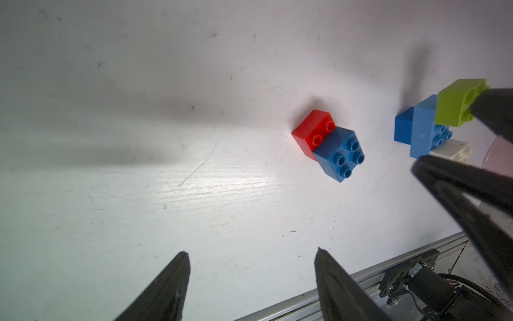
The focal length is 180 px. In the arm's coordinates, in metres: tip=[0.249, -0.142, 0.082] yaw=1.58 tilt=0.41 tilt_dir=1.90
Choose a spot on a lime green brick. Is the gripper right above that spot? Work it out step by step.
Lime green brick: at (457, 97)
Where the gripper would land: (223, 192)
Offset right in the picture ≈ 0.204 m
Offset up in the picture ≈ 0.074 m
Picture right, in the arm's axes = (cos(yaw), sin(yaw)) = (cos(1.58), sin(1.58)) = (-0.009, 1.000)
Picture up, in the arm's axes = (-sin(yaw), cos(yaw)) = (-1.000, -0.009)
Move = offset right * picture right + offset up * picture up = 0.204 * (-0.009, 1.000) + 0.074 * (-1.000, -0.009) = (-0.076, 0.203) m
Target = tip + move = (0.249, -0.142) + (-0.076, 0.203) = (0.173, 0.061) m
Length of the move = sqrt((-0.076)^2 + 0.203^2) = 0.217 m
Lined up (within 0.02 m)? 0.217 >= 0.02, so no
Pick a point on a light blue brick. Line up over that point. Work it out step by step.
Light blue brick: at (430, 134)
Where the gripper would land: (223, 192)
Offset right in the picture ≈ 0.214 m
Offset up in the picture ≈ 0.039 m
Picture right, in the arm's axes = (cos(yaw), sin(yaw)) = (cos(1.58), sin(1.58)) = (-0.009, 1.000)
Picture up, in the arm's axes = (-sin(yaw), cos(yaw)) = (-1.000, -0.009)
Move = offset right * picture right + offset up * picture up = 0.214 * (-0.009, 1.000) + 0.039 * (-1.000, -0.009) = (-0.041, 0.214) m
Target = tip + move = (0.249, -0.142) + (-0.041, 0.214) = (0.208, 0.072) m
Length of the move = sqrt((-0.041)^2 + 0.214^2) = 0.218 m
Already lined up (within 0.02 m)? 0.218 >= 0.02, so no
